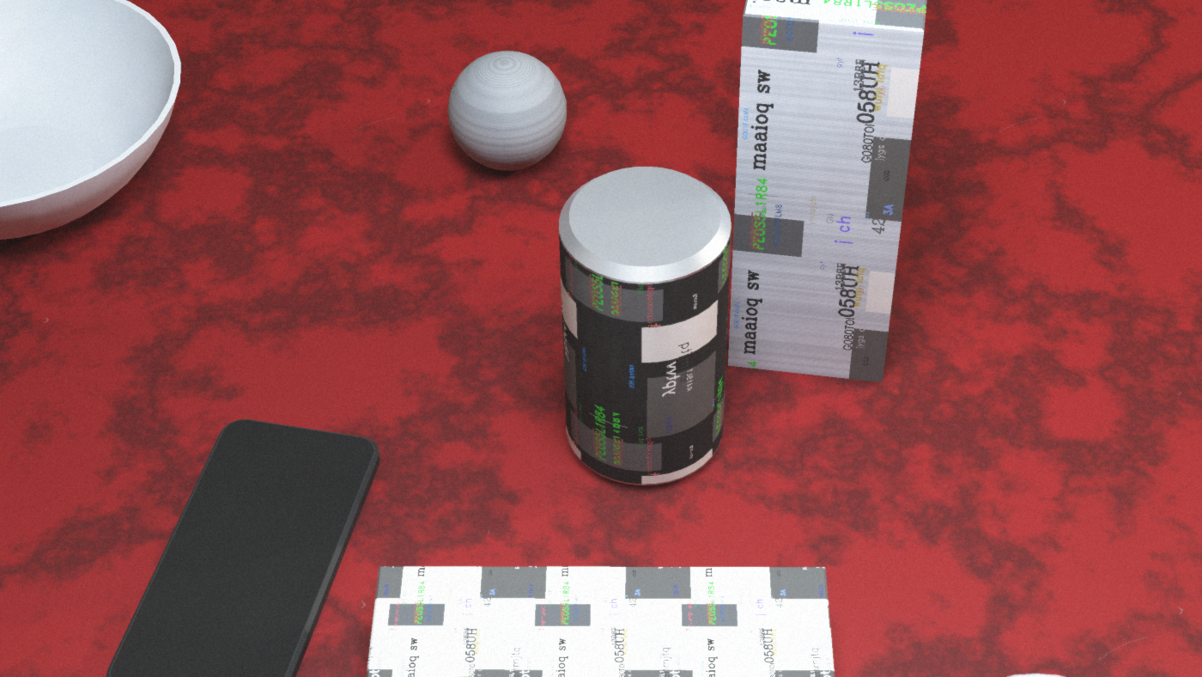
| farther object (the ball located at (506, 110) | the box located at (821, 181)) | The ball |
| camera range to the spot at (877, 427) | 863 mm |
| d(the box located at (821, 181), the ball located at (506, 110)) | 195 mm |
